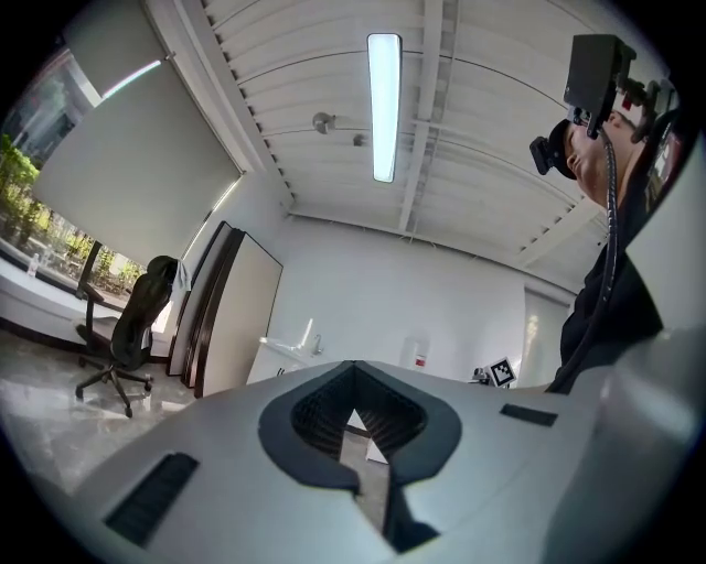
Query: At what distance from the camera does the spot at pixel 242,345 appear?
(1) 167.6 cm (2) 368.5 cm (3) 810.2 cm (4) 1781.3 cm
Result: 1
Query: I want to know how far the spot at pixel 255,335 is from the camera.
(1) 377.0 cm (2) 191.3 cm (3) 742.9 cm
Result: 2
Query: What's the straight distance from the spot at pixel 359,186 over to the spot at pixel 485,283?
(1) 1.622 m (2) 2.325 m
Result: 2
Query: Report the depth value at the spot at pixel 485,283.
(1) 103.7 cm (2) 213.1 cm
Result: 2
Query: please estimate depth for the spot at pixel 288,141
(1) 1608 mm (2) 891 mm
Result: 1
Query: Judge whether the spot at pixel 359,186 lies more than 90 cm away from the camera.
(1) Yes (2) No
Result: 1
